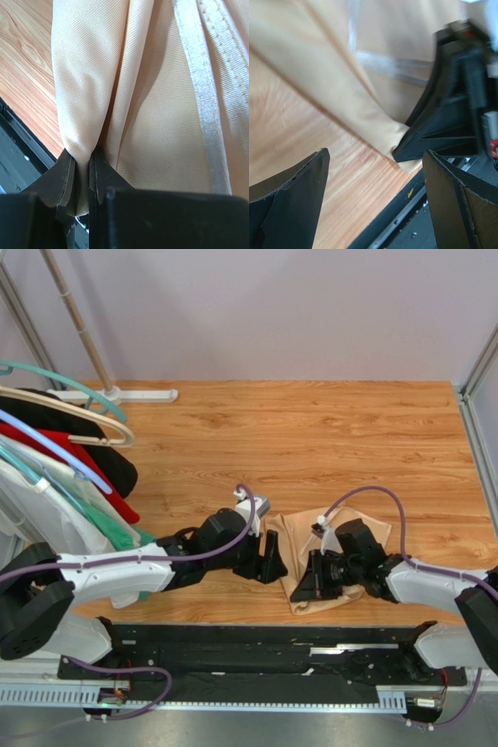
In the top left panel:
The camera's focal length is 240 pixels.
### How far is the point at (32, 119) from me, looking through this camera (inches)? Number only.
7.8

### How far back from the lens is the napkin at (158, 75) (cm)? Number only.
10.7

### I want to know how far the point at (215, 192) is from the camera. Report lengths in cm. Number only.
10.9

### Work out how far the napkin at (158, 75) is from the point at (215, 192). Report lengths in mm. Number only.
56

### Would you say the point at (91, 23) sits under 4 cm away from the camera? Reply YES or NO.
NO.

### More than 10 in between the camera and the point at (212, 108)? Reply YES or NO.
NO.

